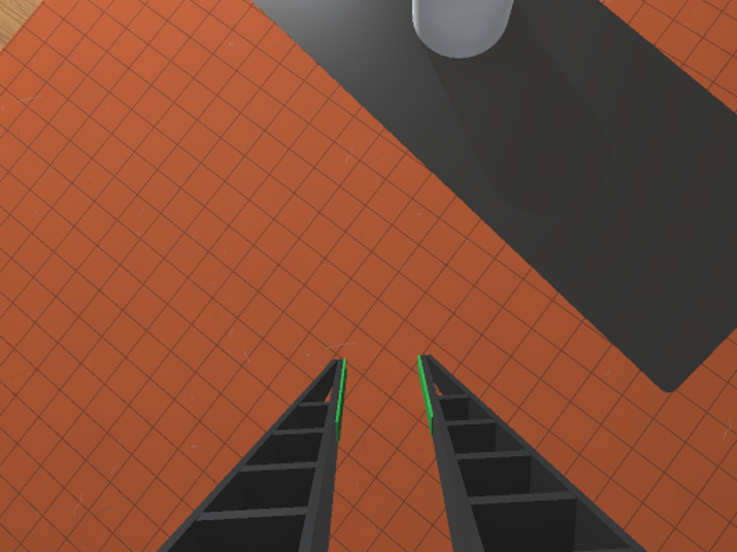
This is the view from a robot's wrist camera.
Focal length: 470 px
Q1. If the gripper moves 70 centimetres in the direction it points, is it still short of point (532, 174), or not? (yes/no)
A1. No.

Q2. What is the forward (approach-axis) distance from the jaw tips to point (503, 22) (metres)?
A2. About 0.317 metres.

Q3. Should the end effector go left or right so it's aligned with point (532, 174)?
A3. Right.

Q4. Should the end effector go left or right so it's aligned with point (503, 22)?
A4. Right.

